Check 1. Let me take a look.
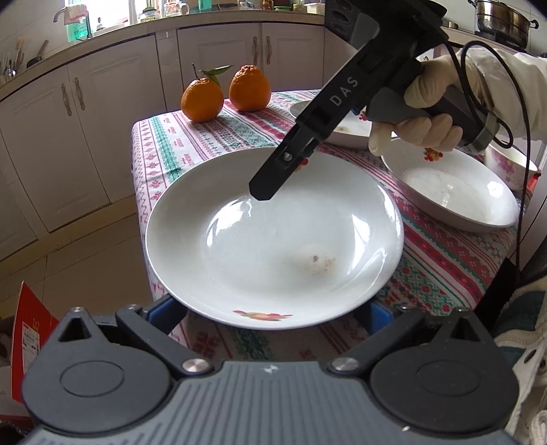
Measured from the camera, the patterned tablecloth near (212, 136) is 0.361 metres away.
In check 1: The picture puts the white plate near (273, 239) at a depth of 0.188 metres.
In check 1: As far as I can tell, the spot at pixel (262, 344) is 0.136 metres from the camera.
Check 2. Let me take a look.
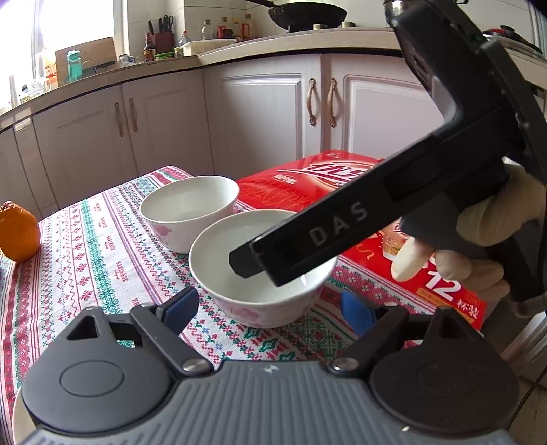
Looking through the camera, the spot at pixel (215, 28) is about 1.035 metres away.
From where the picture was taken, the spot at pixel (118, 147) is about 0.846 metres away.
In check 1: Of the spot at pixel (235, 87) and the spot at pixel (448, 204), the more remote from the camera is the spot at pixel (235, 87).
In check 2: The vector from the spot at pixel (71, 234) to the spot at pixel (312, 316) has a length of 0.367 metres.
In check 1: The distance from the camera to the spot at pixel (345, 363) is 0.061 metres.
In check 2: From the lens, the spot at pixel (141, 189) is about 0.422 metres away.
